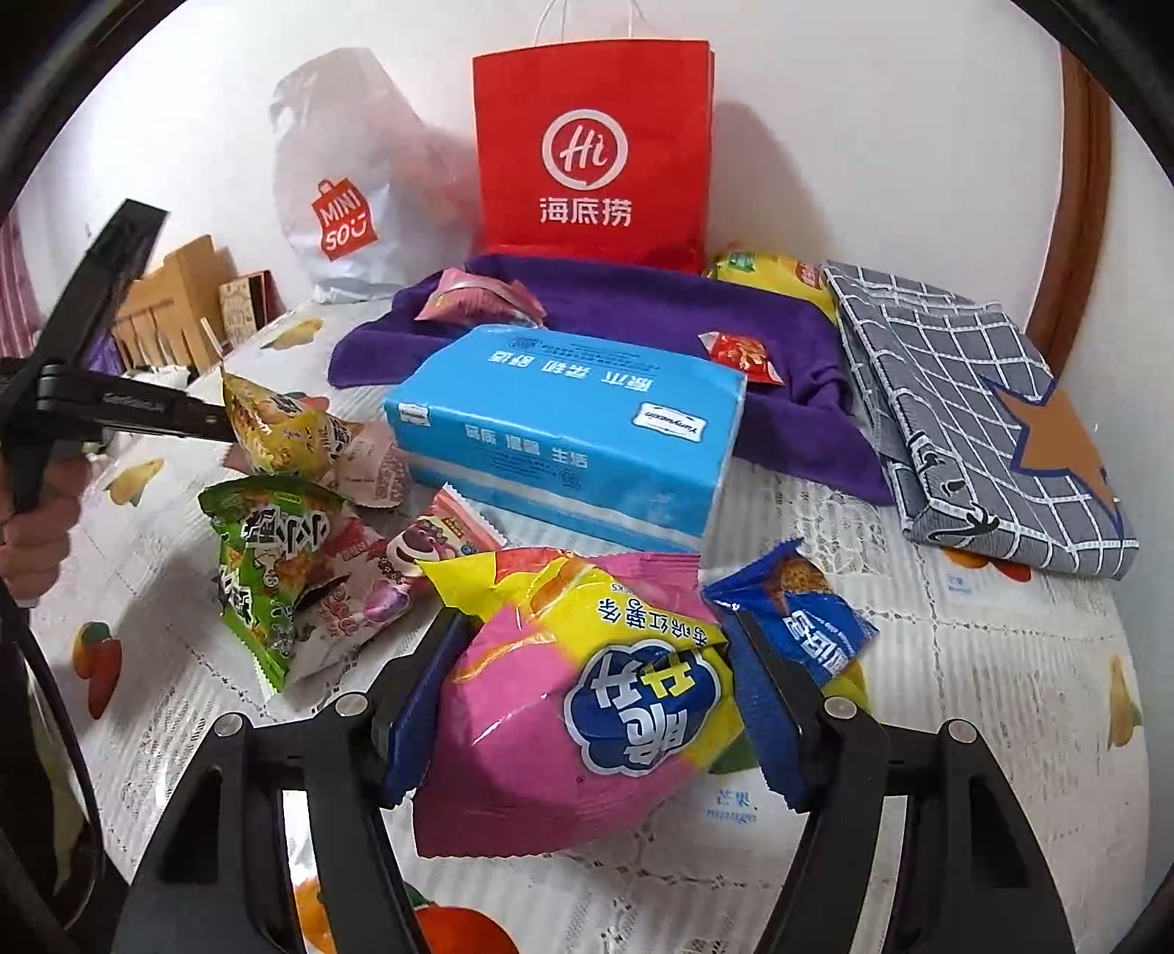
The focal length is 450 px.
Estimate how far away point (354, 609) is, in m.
0.156
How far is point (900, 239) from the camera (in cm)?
37.6
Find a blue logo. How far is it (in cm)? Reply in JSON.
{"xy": [587, 698], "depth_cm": 8.4}
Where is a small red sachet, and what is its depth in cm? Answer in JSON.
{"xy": [740, 352], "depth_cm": 29.1}
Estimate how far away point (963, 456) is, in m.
0.203
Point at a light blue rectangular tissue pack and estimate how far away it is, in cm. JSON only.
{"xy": [566, 434], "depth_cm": 16.9}
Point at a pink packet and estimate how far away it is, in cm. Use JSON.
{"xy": [477, 294], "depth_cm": 30.7}
